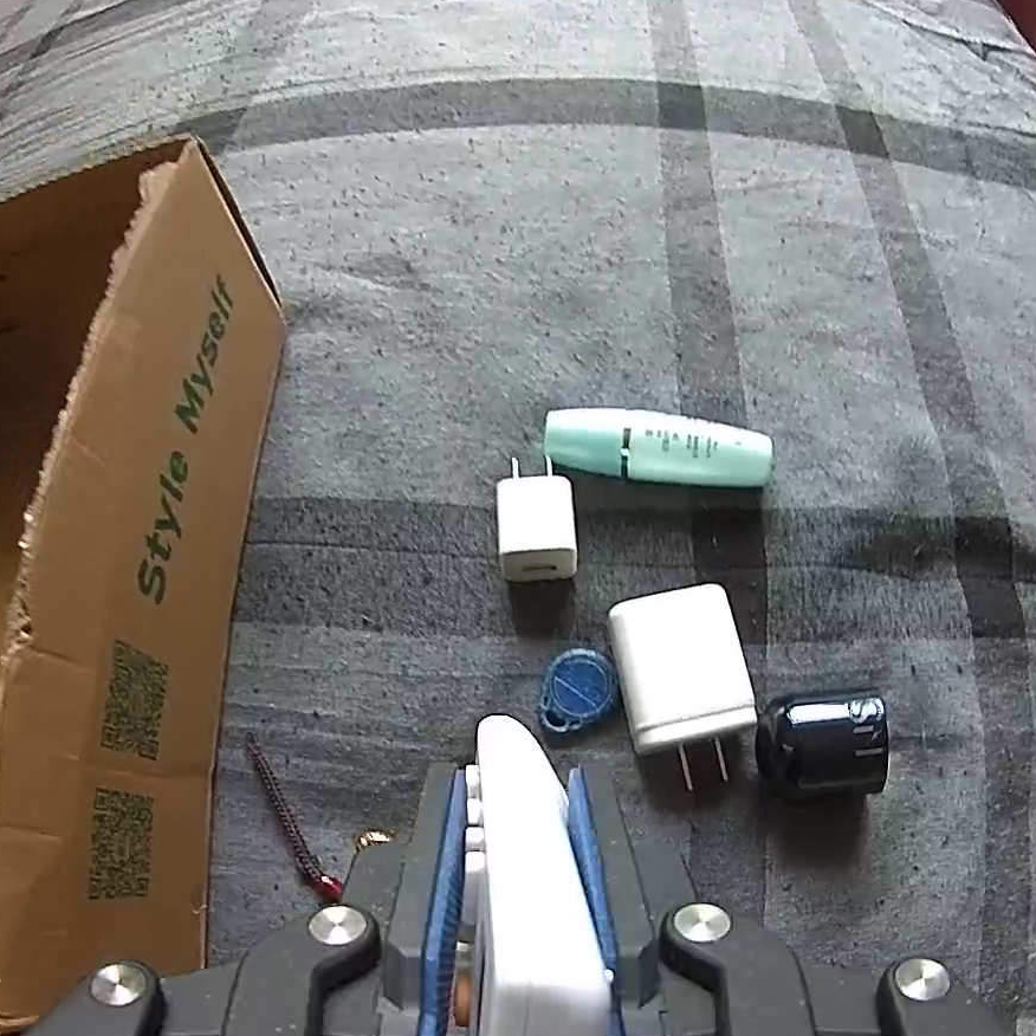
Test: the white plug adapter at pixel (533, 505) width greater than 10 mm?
Yes.
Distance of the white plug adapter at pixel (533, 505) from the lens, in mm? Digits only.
262
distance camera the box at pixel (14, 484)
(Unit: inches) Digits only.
12.0
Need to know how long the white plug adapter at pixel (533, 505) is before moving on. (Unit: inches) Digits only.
1.5
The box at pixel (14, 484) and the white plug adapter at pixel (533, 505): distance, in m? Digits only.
0.266
